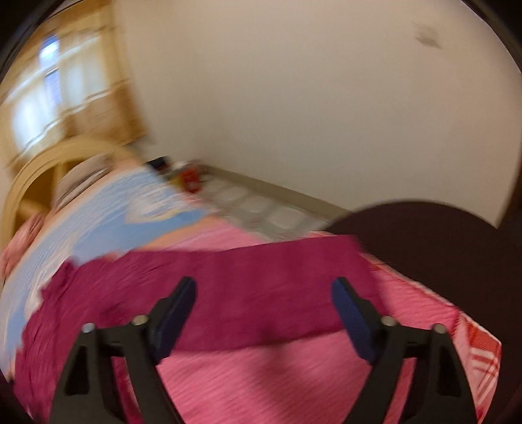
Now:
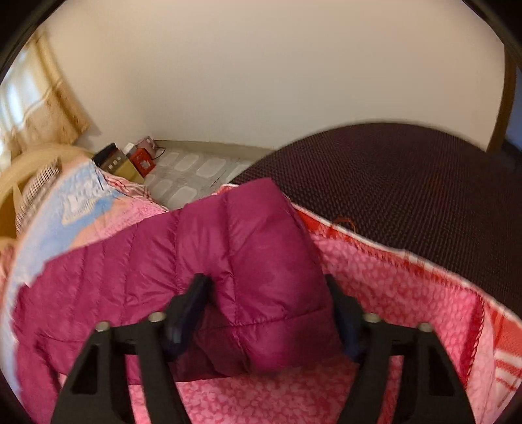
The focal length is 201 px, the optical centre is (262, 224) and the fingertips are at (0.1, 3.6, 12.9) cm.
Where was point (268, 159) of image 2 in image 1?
[351, 218]
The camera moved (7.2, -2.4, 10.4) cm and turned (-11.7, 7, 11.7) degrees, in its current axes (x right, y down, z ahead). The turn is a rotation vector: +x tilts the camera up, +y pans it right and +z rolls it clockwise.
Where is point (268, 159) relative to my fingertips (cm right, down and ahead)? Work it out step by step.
Same point in image 1: (351, 218)
Lens distortion: too large to triangulate
Estimated depth ≈ 18.7 cm
Right of the camera ≈ 0.5 cm
Down from the camera ≈ -6.2 cm
Offset = (right, down, depth) − fingertips = (0.5, -6.2, 18.7) − (0.1, 3.6, 12.9) = (0.4, -9.8, 5.8) cm
Would the fingertips close on that exact spot? no
